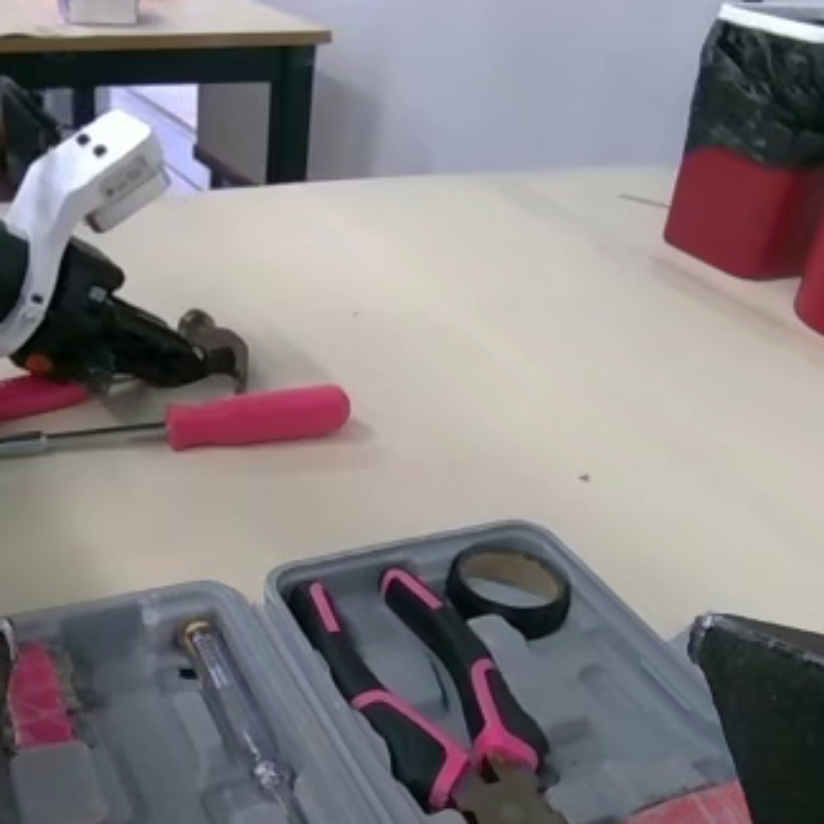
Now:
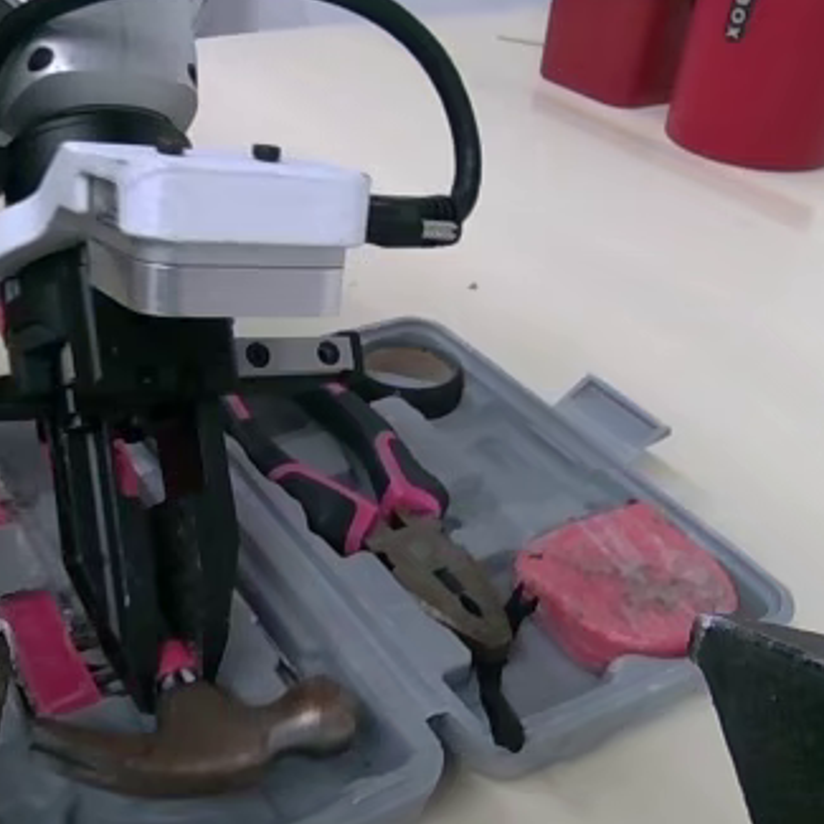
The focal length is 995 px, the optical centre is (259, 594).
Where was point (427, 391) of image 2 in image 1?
[529, 611]
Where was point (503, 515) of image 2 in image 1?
[606, 774]
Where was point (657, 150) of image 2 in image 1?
[783, 330]
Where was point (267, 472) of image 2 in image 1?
[351, 699]
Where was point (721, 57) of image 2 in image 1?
out of view
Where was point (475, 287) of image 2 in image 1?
[586, 479]
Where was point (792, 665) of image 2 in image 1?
on the gripper
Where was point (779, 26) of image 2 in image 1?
out of view
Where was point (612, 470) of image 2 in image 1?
hidden
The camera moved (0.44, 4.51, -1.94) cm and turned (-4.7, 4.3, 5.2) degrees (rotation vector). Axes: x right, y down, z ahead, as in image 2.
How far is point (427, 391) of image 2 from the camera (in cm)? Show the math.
Match in image 1: (529, 611)
Lens distortion: small
With the camera's turn undone = (529, 611) rotated by (4.7, -4.3, -5.2) degrees = (448, 509)
Parallax in y = 509 - 391 = 118 px
Pixels from centre = 509 - 594 = -85 px
Depth = (focal length * move down - pixels from centre * move ahead) / parallax = (995 * 4.51 - (-85) * (-1.94)) / 118 = (4487.45 - 164.9) / 118 = 4322.55 / 118 = 36.6 cm
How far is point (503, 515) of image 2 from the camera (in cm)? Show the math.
Match in image 1: (606, 774)
Lens distortion: small
With the camera's turn undone = (606, 774) rotated by (4.7, -4.3, -5.2) degrees = (532, 660)
Parallax in y = 660 - 515 = 145 px
Pixels from centre = 660 - 594 = 66 px
Depth = (focal length * move down - pixels from centre * move ahead) / parallax = (995 * 4.51 - 66 * (-1.94)) / 145 = (4487.45 - (-128.04)) / 145 = 4615.49 / 145 = 31.8 cm
